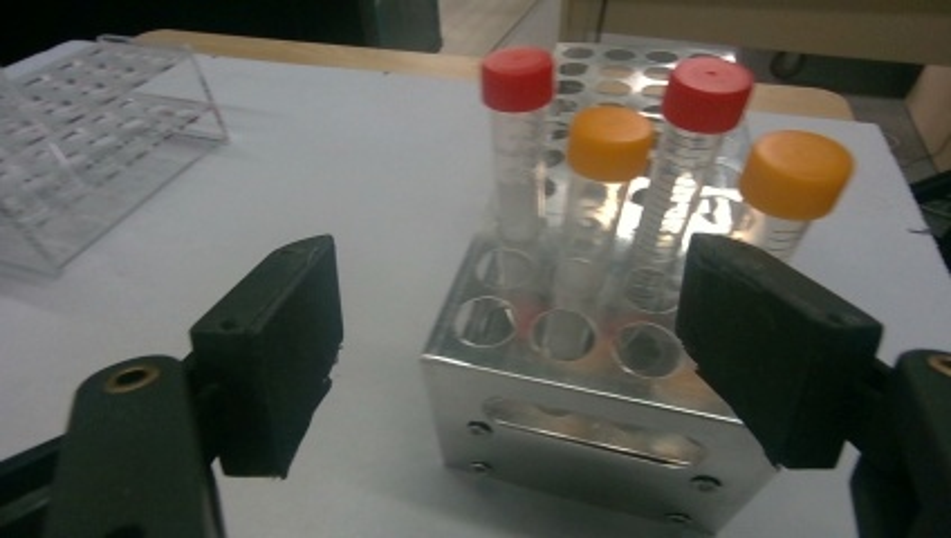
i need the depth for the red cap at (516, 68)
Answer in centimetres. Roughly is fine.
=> 13 centimetres from the camera.
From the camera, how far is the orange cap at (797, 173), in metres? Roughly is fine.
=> I'd say 0.10 metres.
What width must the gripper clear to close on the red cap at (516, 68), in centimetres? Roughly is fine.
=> roughly 2 centimetres
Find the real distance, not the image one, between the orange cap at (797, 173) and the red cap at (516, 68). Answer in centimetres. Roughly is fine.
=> I'd say 7 centimetres.
